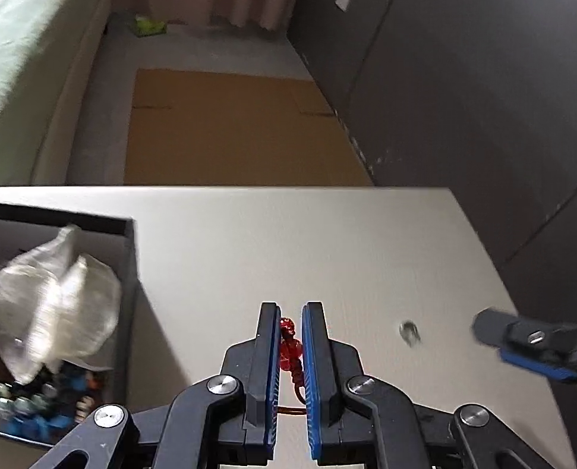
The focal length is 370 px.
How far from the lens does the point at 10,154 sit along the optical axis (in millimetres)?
334

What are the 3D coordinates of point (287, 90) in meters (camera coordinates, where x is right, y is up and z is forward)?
(-0.004, 0.535, 1.286)

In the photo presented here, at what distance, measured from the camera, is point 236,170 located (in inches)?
37.92

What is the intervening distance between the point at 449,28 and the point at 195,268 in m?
0.838

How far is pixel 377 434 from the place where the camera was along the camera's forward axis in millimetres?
65

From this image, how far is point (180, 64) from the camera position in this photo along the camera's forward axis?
4.009 ft

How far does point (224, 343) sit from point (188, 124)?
940 mm

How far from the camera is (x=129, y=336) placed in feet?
0.636

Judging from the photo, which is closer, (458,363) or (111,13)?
(458,363)

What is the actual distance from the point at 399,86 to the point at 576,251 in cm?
64.6

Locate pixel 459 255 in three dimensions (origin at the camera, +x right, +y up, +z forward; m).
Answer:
(0.160, -0.021, 0.316)

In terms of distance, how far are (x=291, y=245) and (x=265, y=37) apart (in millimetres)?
1594

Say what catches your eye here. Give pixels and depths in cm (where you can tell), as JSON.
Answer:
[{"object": "red bracelet", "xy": [289, 344]}, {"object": "ring", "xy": [408, 332]}, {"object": "table", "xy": [227, 246], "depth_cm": 25.9}, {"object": "black box", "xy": [49, 219], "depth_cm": 17.0}]

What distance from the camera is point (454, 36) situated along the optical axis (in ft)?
2.339

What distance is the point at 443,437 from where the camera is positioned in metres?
0.064

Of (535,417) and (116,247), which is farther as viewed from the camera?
(535,417)

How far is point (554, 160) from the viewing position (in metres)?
0.531

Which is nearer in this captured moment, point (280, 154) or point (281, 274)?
point (281, 274)
